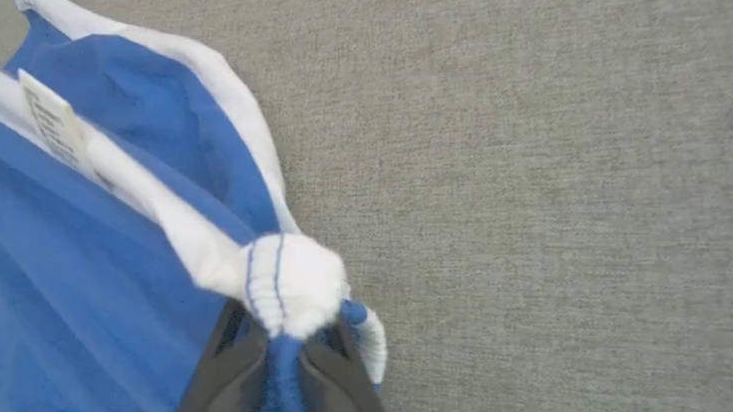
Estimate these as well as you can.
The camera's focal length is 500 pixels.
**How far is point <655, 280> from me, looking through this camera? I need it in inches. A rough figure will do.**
Estimated at 6 in.

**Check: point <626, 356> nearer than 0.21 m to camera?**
Yes

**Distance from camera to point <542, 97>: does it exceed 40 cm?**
No

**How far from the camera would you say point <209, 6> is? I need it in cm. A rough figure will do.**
24 cm.

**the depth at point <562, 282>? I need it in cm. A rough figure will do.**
It's roughly 16 cm from the lens.

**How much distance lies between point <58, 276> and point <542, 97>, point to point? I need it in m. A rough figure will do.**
~0.17 m

